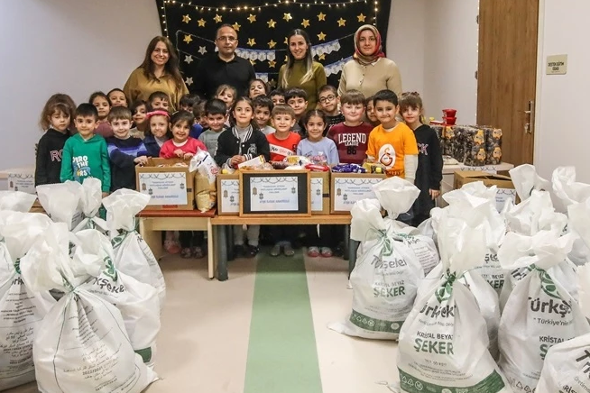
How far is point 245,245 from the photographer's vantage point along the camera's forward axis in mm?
3905

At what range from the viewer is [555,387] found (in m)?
1.82

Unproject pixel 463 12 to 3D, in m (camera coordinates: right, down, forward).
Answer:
(1.55, -1.72, 5.57)

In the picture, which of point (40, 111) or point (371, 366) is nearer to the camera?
point (371, 366)

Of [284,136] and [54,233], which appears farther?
[284,136]

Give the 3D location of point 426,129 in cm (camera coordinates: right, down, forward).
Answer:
(79, -41, 367)

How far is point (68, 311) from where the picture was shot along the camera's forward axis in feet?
6.11

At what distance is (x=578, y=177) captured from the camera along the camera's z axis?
3.67 m

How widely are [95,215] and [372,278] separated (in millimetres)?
1321

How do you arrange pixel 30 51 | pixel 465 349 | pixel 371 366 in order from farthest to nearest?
pixel 30 51
pixel 371 366
pixel 465 349

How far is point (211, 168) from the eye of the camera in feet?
11.1

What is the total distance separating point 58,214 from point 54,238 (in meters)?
0.62

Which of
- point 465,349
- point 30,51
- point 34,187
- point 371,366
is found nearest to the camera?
point 465,349

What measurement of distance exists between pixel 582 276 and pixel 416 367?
2.02 feet

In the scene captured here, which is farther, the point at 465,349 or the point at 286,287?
the point at 286,287

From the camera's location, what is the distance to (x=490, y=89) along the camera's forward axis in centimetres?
485

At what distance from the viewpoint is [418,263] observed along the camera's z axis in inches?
102

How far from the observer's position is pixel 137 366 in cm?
210

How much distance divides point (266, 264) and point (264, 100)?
104 centimetres

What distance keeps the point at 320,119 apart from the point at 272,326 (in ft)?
4.63

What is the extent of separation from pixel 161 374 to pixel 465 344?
3.75ft

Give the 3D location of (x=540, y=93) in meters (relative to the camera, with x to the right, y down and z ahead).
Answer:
(1.62, -0.69, 4.04)

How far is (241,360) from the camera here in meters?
2.45
